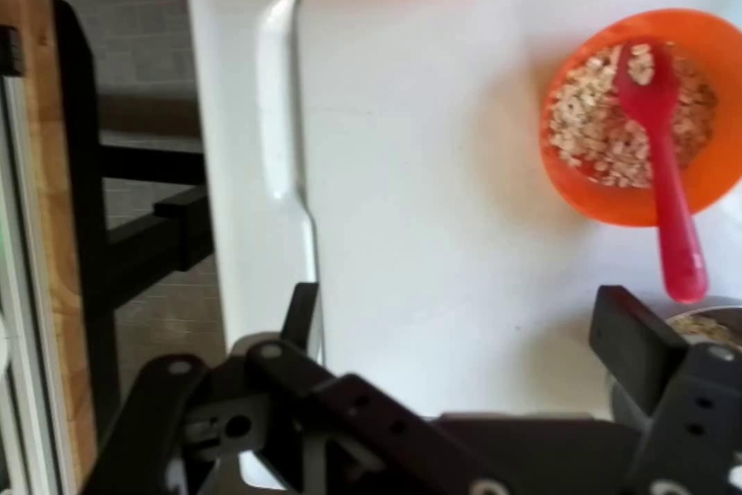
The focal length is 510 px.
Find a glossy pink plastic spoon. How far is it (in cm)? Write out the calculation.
Location: (670, 182)
Edges: (646, 85), (680, 302)
Apparent size = sqrt((680 - 646)^2 + (302 - 85)^2) = 220 px
True size: about 13.0 cm
Depth = focal length * true size / apparent size = 510 * 13.0 / 220 = 30.1 cm
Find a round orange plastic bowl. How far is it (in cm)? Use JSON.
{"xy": [740, 99], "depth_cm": 29.0}
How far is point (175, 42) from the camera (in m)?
1.264
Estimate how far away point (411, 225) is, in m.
0.379
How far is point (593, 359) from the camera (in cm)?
38.5
